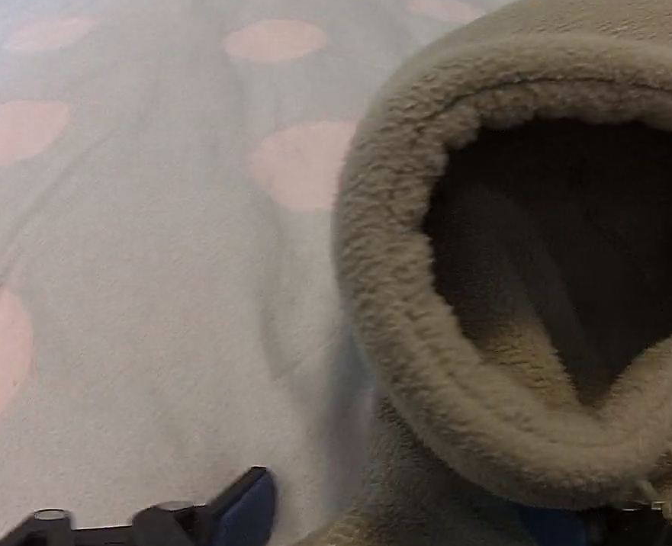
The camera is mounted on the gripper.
Estimate depth: the spot at pixel x=229, y=374. Answer: Estimated at 179 millimetres.
Estimate depth: the spot at pixel x=110, y=124. Answer: Estimated at 272 millimetres.
Estimate depth: the spot at pixel x=348, y=1. Answer: Estimated at 428 millimetres.
Estimate depth: the spot at pixel x=426, y=346. Answer: Estimated at 92 millimetres.
Estimate depth: the spot at pixel x=507, y=529. Answer: Estimated at 125 millimetres.
Estimate depth: the spot at pixel x=25, y=43. Answer: Estimated at 343 millimetres.
Checking: how far is the spot at pixel x=507, y=529 from the spot at pixel x=229, y=374? Answer: Somewhere around 98 millimetres.
